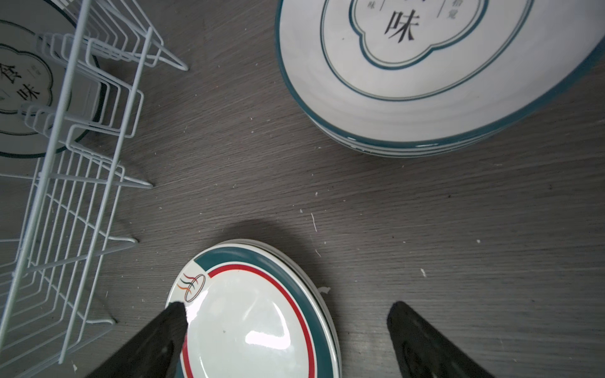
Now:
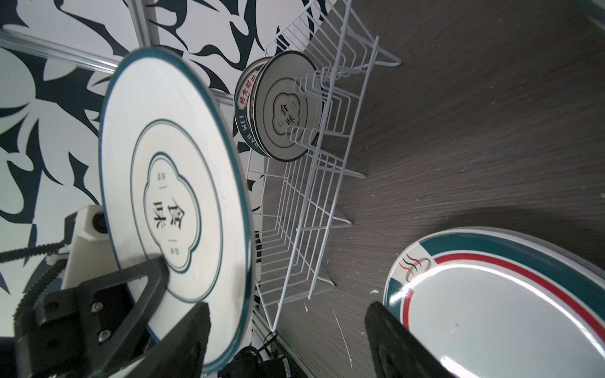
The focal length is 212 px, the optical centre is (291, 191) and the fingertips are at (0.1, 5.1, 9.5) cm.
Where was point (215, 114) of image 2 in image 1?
out of view
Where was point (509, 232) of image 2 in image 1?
[256, 243]
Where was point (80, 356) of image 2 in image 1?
out of view
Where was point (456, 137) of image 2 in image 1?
[229, 156]
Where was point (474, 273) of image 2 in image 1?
[236, 282]
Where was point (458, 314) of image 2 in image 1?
[224, 322]
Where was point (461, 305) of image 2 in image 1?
[229, 313]
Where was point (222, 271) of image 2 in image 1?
out of view
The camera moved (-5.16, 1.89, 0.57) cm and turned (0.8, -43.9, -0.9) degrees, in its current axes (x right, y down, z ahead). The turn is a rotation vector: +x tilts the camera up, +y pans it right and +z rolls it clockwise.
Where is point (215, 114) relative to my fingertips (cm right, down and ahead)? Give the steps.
Same point in image 1: out of view, so can't triangulate
Depth by eye ≈ 9.2 cm
Right of the camera ≈ -3.3 cm
Down from the camera ≈ -3.1 cm
From the fingertips = (right, down, depth) − fingertips = (-3.3, -3.1, 9.2) − (0.1, 5.1, 9.5) = (-3.4, -8.2, -0.3) cm
Between the fingers? no
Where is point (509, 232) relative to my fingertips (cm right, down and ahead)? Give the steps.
Same point in image 1: (256, 243)
Lens distortion: small
Without the rotation = (256, 243) rotated by (-0.8, 43.9, 0.9) degrees = (436, 258)
Shift in x = 436 − 509 = -73 px
Pixels from centre = 436 − 291 = 145 px
Depth = (focal length × move right − pixels from centre × move ahead) / shift = (212 × (-5.16) − 145 × 0.57) / (-73) = (-1093.92 − 82.65) / (-73) = -1176.57 / (-73) = 16.1 cm
Right of the camera ≈ 16.7 cm
Down from the camera ≈ 2.9 cm
From the fingertips = (right, down, depth) − fingertips = (16.7, 2.9, 16.1) − (0.1, 5.1, 9.5) = (16.6, -2.2, 6.6) cm
Between the fingers? no
